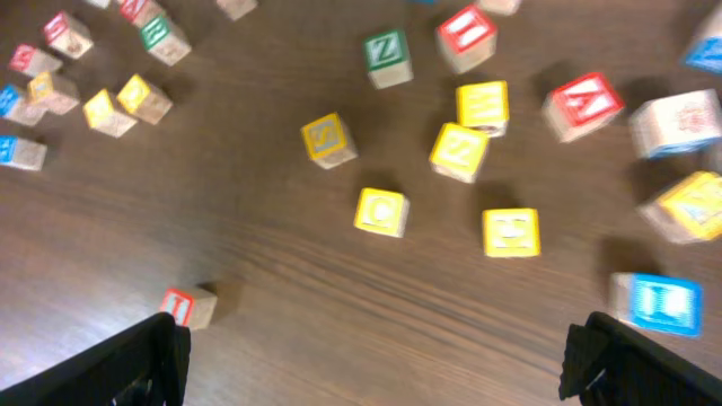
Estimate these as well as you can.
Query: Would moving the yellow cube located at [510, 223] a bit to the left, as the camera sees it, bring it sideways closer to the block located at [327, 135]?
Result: yes
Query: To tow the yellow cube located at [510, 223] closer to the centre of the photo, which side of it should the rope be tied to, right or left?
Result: left
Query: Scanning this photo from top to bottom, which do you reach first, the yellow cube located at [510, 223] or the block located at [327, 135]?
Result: the block
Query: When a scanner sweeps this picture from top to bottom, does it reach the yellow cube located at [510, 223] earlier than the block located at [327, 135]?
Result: no
